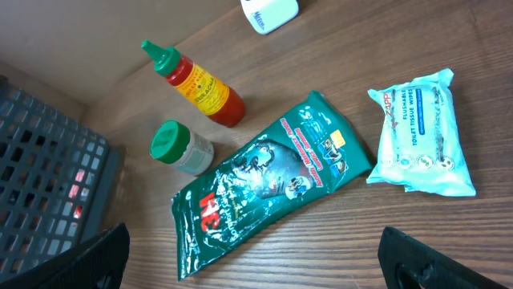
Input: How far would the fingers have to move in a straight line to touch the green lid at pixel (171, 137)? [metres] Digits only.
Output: 0.315
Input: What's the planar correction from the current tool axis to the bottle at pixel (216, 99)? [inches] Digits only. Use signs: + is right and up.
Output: [-2.3, -1.2]
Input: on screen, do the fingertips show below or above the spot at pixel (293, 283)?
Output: Above.
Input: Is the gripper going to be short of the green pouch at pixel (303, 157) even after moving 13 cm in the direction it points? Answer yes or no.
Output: Yes.
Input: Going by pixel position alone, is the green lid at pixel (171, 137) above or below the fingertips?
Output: Above.
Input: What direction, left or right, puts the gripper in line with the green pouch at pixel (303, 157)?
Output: right
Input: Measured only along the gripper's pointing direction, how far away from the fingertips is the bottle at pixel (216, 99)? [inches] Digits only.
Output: 12.2
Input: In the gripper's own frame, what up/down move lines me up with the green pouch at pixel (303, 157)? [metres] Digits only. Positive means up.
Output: -0.077
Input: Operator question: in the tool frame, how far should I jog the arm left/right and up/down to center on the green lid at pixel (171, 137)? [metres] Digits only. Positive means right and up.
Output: [-0.122, -0.079]
